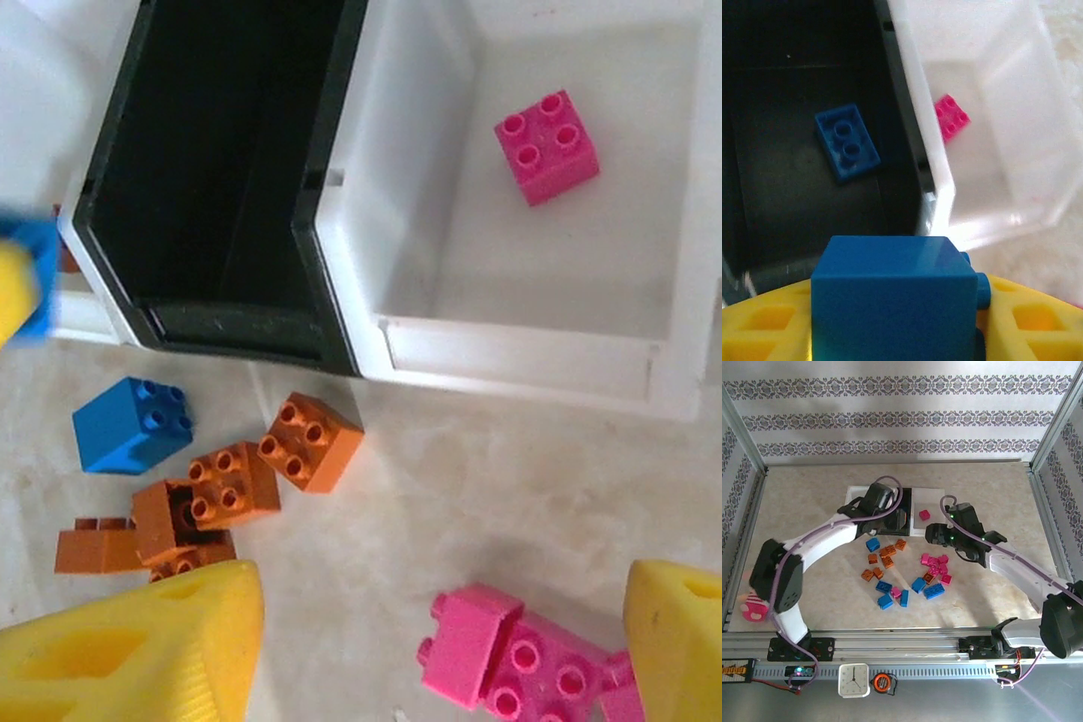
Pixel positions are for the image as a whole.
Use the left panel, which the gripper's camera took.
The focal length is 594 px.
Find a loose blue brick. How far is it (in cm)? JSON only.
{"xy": [131, 424], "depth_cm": 26.8}
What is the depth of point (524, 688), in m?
0.192
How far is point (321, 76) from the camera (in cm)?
31.0
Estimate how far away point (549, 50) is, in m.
0.263
